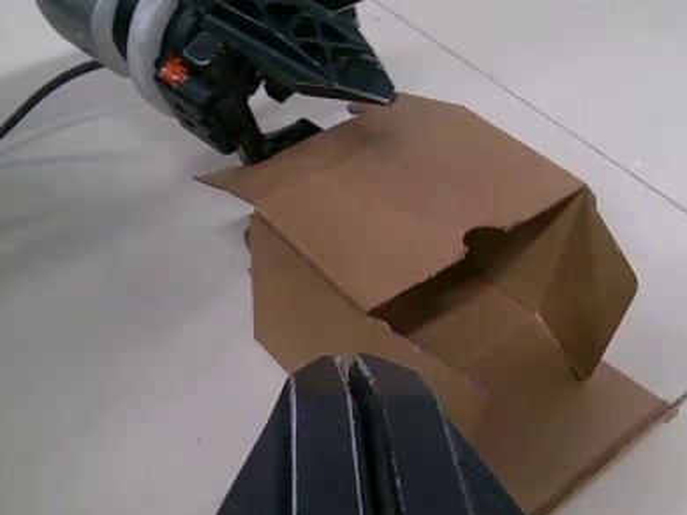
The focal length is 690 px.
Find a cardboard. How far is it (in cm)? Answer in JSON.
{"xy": [420, 242], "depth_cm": 23.3}
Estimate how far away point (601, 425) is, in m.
0.252
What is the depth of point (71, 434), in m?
0.267
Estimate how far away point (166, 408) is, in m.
0.272
